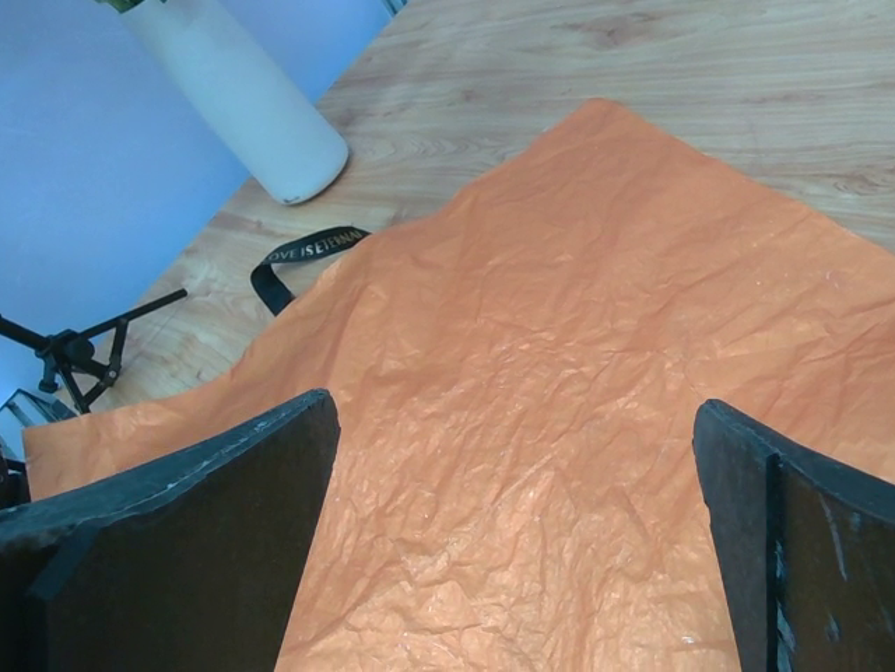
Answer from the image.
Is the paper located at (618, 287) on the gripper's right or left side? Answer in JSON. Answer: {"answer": "right"}
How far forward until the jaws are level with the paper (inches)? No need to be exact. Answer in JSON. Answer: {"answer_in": 7}
